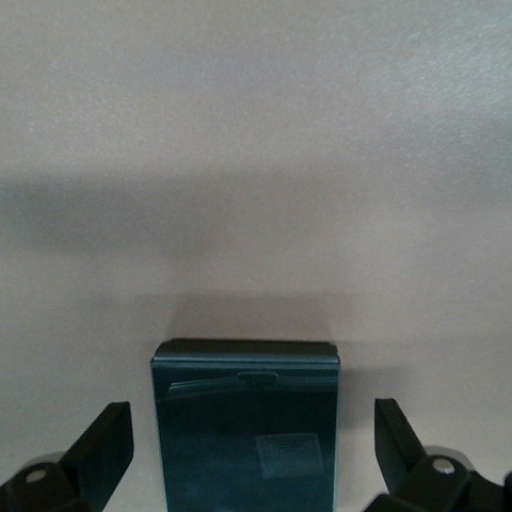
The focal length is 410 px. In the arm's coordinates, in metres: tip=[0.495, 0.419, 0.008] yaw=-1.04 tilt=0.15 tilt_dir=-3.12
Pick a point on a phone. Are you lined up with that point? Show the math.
Phone: at (246, 421)
Spot straight below the gripper: (253, 407)
Error right in the picture ≈ -0.002 m
Error up in the picture ≈ -0.003 m
Picture right, in the arm's axes = (cos(yaw), sin(yaw)) = (cos(-1.04), sin(-1.04)) = (0.506, -0.862)
Picture up, in the arm's axes = (-sin(yaw), cos(yaw)) = (0.862, 0.506)
Move = error right · picture right + error up · picture up = -0.002 · (0.506, -0.862) + (-0.003) · (0.862, 0.506) = (-0.004, 0.000) m
Target = tip + move = (0.495, 0.419) + (-0.004, 0.000) = (0.491, 0.419) m
Distance to move = √((-0.004)² + 0.000²) = 0.004 m
Lined up (within 0.02 m)? 0.004 < 0.02, so yes
